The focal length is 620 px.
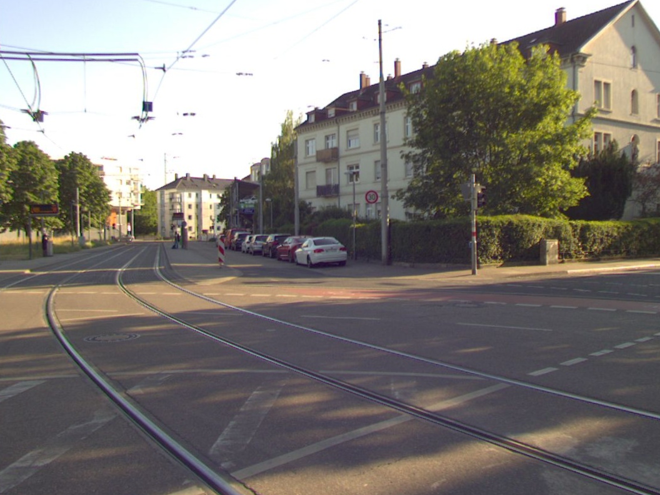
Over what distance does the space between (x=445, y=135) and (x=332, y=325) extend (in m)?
20.5

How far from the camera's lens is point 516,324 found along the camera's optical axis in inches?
403

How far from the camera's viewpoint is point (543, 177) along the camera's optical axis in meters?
27.3

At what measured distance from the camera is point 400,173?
56.8 metres

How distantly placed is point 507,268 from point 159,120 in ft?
47.2

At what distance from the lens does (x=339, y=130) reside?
64.5 meters

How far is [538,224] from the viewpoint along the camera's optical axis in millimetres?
26041

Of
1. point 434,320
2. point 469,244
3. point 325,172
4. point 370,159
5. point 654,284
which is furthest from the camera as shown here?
point 325,172

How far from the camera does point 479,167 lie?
30492 mm

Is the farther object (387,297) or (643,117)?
(643,117)

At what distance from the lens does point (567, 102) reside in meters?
29.1

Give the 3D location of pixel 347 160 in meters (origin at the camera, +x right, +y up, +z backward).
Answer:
(1.74, 8.61, -63.57)

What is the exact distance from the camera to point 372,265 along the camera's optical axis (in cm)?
2958

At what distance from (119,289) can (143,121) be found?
18.1 feet

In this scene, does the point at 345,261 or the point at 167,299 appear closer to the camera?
the point at 167,299

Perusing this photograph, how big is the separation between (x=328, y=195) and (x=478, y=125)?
36.2 m

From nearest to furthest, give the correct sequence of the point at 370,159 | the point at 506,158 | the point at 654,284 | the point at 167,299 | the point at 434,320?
the point at 434,320
the point at 167,299
the point at 654,284
the point at 506,158
the point at 370,159

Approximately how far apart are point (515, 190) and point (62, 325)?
2254 cm

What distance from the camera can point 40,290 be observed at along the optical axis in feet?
59.9

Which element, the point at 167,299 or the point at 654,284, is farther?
the point at 654,284

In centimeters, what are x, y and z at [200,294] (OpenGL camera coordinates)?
(-330, -116, -1597)

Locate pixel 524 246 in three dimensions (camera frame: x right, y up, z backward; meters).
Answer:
(7.98, 0.03, -25.58)

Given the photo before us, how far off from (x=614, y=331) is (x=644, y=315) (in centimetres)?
232
